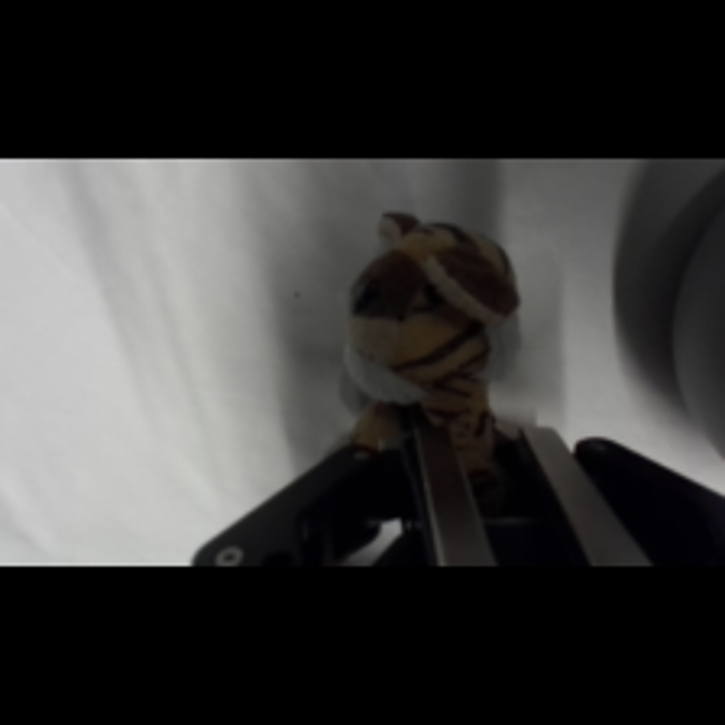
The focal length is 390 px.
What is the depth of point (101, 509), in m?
0.205
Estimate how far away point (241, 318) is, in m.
0.179
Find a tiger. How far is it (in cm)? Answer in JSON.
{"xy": [425, 312], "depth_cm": 11.7}
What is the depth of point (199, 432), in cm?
19.3
